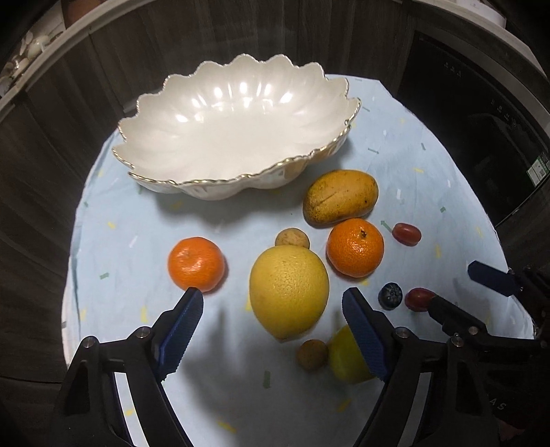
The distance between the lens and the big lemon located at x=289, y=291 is 12 centimeters.
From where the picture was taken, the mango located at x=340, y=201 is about 17 centimeters away.
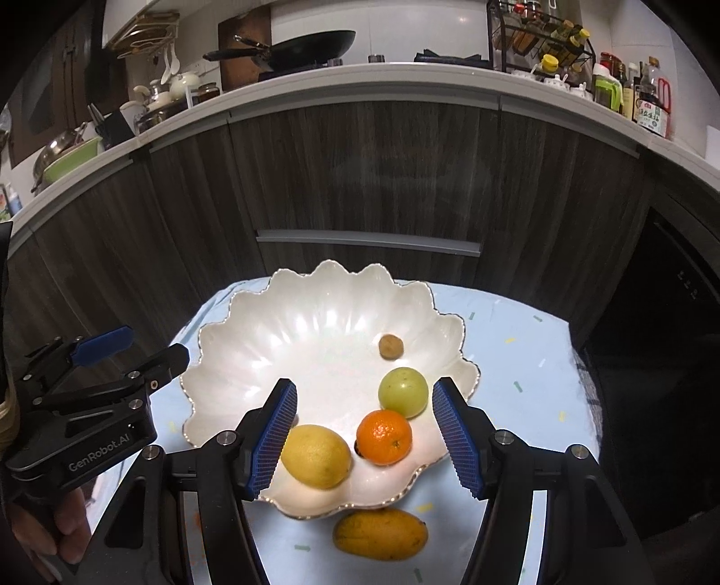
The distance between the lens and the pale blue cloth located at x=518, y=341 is 32 centimeters.
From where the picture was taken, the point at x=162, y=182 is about 62 centimeters away.
